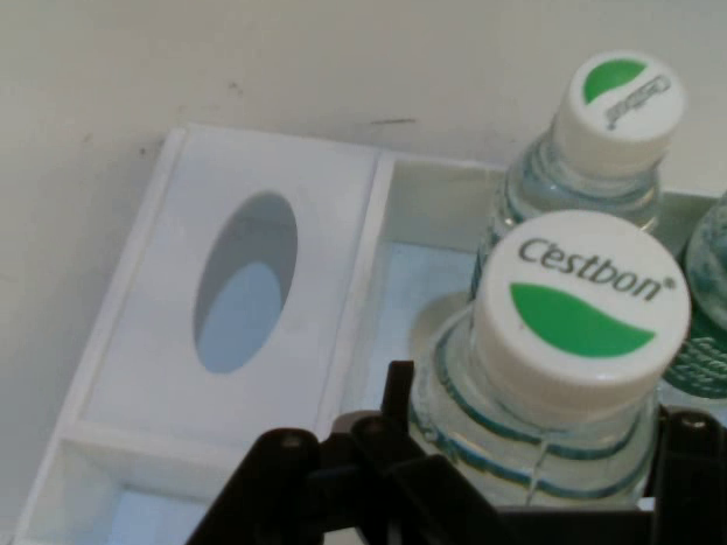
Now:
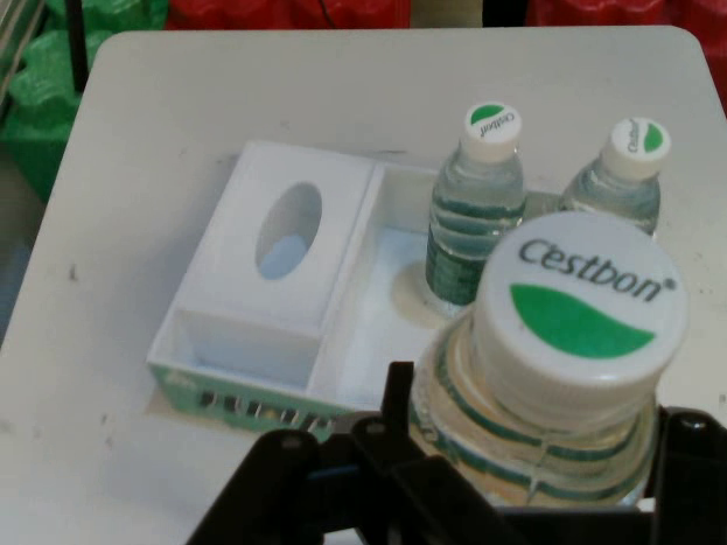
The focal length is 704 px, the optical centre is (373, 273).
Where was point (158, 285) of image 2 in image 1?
[59, 355]
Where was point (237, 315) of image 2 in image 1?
[167, 446]
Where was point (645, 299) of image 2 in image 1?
moved
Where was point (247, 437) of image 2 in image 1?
out of view
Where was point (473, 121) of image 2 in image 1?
[589, 96]
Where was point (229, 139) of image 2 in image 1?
[156, 115]
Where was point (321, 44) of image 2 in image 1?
out of view
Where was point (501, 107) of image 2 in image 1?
[640, 65]
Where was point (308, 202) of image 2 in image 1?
[277, 220]
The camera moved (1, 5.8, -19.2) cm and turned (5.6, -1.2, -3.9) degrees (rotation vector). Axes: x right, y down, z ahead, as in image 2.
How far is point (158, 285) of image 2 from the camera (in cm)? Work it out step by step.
Same point in image 1: (59, 355)
Lens distortion: small
With the camera's turn undone = (59, 355) rotated by (-5.6, 1.2, 3.9) degrees = (65, 403)
Shift in y = 403 − 285 = 118 px
Pixels from centre = 403 − 273 = 130 px
Depth = (focal length × move down − pixels from centre × move ahead) / shift = (704 × 5.8 − 130 × (-19.2)) / 118 = (4083.2 − (-2496)) / 118 = 6579.2 / 118 = 55.8 cm
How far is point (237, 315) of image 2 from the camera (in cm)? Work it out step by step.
Same point in image 1: (167, 446)
Lens distortion: small
With the camera's turn undone = (167, 446) rotated by (-5.6, 1.2, 3.9) degrees = (163, 505)
Shift in y = 505 − 315 = 190 px
Pixels from centre = 505 − 273 = 232 px
Depth = (focal length × move down − pixels from centre × move ahead) / shift = (704 × 5.8 − 232 × (-19.2)) / 190 = (4083.2 − (-4454.4)) / 190 = 8537.6 / 190 = 44.9 cm
